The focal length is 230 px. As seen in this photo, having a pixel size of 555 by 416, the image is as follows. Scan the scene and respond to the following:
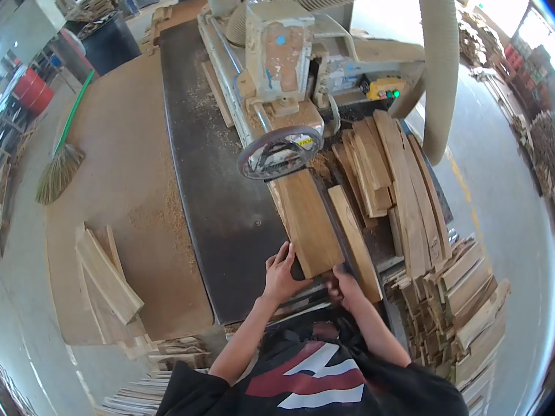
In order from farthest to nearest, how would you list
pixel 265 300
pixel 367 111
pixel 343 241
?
1. pixel 367 111
2. pixel 343 241
3. pixel 265 300

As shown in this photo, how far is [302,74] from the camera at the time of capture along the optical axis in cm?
46.5

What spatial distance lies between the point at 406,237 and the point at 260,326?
435mm

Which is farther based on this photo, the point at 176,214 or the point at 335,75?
the point at 176,214

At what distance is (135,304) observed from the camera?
1.640 ft

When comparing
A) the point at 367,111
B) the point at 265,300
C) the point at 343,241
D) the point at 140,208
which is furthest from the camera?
the point at 367,111

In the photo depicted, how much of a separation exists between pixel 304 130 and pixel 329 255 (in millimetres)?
355

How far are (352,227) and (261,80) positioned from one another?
43.6cm

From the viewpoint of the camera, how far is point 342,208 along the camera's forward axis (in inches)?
23.64

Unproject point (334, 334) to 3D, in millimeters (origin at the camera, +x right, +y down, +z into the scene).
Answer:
(148, 311, 481)

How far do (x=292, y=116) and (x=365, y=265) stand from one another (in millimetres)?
438

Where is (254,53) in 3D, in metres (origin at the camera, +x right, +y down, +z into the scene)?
(-0.043, -0.333, 0.399)

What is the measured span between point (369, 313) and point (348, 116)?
66.5 cm

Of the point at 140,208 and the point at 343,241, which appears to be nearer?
the point at 343,241

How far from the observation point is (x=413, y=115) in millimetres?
1942

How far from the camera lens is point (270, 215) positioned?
66.1 centimetres

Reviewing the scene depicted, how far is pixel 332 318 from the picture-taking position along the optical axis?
1.814 ft

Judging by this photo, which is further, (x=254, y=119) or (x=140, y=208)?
(x=140, y=208)

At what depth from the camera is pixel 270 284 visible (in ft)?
1.813

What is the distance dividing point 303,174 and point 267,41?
39.7 centimetres

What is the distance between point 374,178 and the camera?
565mm

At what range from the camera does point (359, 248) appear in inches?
22.47

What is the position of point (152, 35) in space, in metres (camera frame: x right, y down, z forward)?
(-0.764, -1.107, 0.946)
